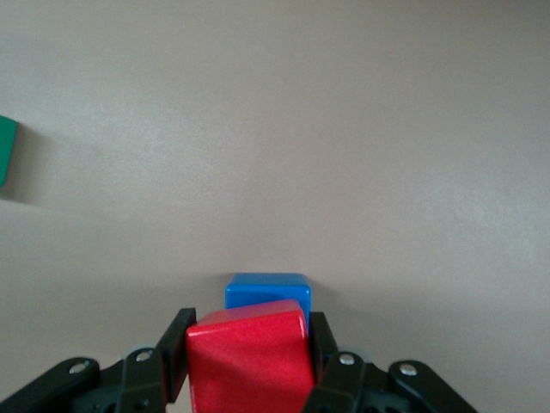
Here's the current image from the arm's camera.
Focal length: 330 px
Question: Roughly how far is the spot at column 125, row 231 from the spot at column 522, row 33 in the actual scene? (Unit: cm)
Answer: 33

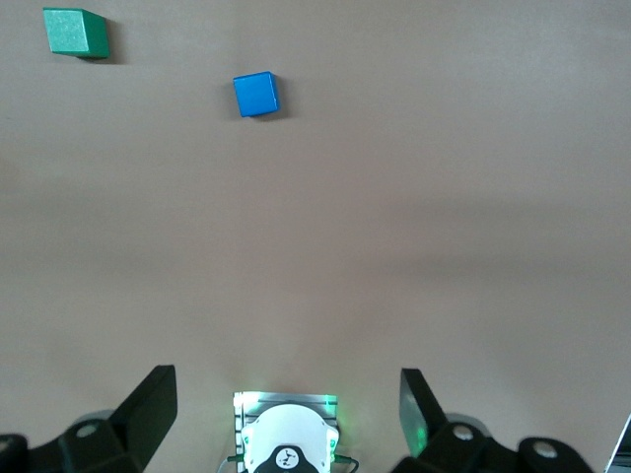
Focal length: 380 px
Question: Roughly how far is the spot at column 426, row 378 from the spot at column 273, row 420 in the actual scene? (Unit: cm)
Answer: 29

